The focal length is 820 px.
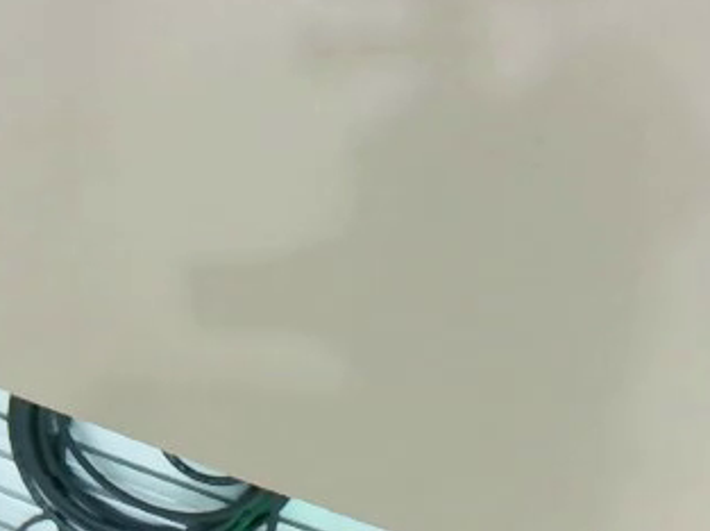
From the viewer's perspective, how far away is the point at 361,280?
28.9 cm

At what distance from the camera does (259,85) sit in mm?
270

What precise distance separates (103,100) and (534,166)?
0.489 feet

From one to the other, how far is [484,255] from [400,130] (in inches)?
2.05

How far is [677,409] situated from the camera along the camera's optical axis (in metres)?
0.296

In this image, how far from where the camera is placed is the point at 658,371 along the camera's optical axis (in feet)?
0.956

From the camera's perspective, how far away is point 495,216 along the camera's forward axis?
0.279 metres

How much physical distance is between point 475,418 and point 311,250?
0.088 meters

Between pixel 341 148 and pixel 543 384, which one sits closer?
pixel 341 148

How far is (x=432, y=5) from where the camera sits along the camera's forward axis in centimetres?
25.8

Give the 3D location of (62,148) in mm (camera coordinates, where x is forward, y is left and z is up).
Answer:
(281, 104, 44)

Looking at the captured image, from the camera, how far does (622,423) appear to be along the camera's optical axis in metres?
0.300

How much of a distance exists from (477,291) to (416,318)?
24mm

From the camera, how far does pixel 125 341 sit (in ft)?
0.998

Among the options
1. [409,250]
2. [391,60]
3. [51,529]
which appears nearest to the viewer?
[391,60]

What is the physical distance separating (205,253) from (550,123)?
0.128 metres

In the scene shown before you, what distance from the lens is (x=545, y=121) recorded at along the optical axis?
0.878 ft

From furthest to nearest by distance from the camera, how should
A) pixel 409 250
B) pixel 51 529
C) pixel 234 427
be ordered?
pixel 51 529 > pixel 234 427 > pixel 409 250

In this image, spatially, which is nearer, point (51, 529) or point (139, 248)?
point (139, 248)

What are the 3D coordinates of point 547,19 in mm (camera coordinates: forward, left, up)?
(256, -62, 81)

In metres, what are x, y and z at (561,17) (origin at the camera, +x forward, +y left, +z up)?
(0.256, -0.067, 0.082)

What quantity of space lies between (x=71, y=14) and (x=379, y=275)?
5.60 inches

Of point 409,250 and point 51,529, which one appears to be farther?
point 51,529
